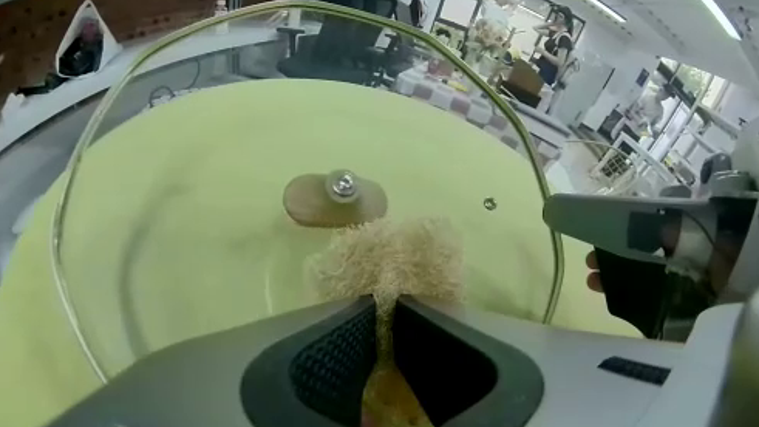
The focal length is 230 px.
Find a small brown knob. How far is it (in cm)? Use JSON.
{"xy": [334, 198], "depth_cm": 13.9}
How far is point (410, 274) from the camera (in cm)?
10.6
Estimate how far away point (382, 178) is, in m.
0.225
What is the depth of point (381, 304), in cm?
10.0
